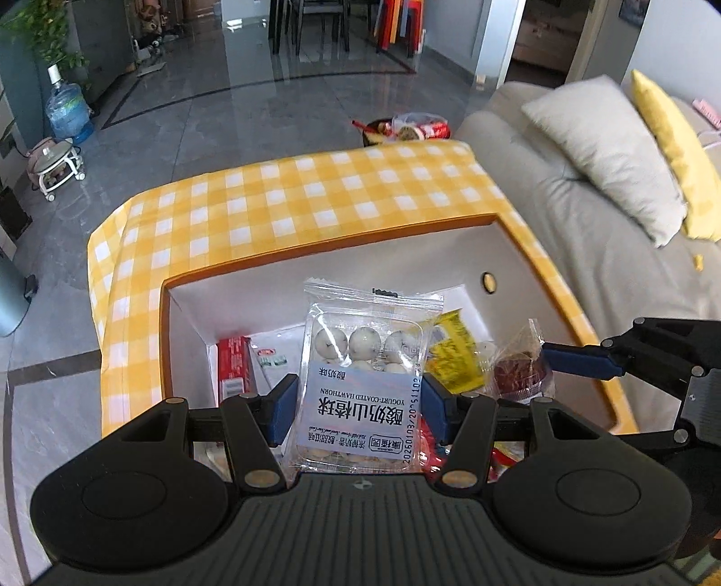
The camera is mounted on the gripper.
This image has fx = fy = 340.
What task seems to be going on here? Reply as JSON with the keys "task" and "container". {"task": "moving packaged snacks into or out of a box", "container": "open box on the table"}
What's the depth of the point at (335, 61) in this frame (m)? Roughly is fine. 1.95
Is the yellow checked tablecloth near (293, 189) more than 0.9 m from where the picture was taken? no
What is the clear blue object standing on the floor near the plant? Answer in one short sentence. It is a large plastic water bottle.
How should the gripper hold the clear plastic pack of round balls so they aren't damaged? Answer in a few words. Gently by its sides, without squeezing hard.
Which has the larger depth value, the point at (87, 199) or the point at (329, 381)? point at (87, 199)
